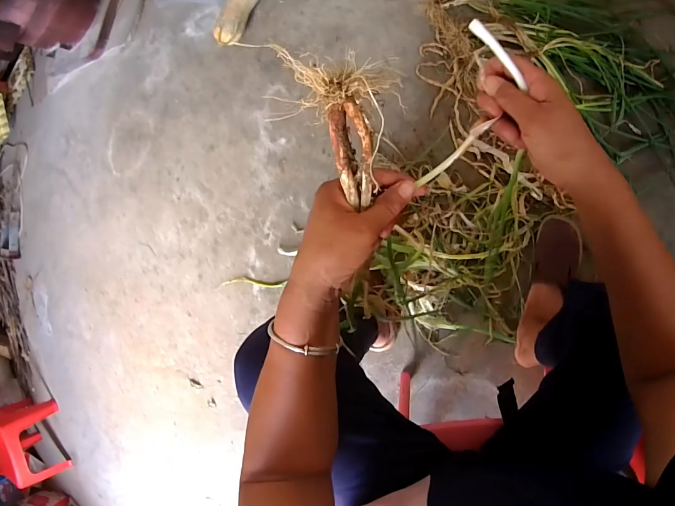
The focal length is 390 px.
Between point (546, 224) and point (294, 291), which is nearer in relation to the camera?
point (294, 291)

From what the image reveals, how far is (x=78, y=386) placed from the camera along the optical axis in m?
1.19

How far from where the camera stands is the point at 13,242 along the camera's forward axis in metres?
1.29

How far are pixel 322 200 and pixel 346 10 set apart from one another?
0.78m

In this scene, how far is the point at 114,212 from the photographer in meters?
1.08

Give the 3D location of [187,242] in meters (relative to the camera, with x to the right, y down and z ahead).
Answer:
(-0.402, -0.035, 0.980)

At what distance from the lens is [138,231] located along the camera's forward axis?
104.7 cm

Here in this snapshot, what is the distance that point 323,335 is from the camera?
0.31 m

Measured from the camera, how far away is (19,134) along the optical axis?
1346 millimetres

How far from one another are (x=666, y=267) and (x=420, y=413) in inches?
27.50

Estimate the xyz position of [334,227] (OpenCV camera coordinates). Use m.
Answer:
(-0.003, -0.019, 0.287)

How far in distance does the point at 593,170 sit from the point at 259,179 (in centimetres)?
77.3

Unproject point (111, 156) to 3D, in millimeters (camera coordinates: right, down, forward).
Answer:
(-740, -336, 1079)

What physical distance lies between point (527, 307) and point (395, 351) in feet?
0.99

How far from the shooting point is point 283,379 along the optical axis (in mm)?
309

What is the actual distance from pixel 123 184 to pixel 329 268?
1.05 m

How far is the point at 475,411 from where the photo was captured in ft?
2.51

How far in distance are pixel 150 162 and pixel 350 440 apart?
3.194 feet

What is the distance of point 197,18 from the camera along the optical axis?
0.97 meters
